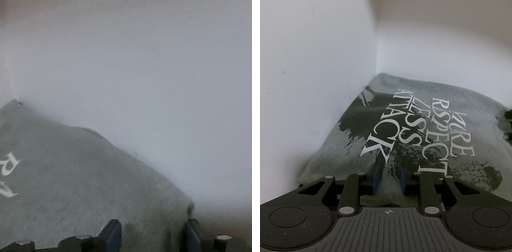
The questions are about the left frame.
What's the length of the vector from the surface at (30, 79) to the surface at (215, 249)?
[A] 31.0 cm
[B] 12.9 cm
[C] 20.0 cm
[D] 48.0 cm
A
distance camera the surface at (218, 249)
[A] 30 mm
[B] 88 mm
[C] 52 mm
B
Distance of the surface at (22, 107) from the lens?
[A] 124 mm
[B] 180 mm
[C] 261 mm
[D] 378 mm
D
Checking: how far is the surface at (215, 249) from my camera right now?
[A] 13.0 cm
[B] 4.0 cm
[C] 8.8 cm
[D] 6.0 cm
C
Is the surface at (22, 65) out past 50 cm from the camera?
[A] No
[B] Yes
A
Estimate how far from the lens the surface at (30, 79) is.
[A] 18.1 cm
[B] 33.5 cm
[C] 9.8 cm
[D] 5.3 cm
B
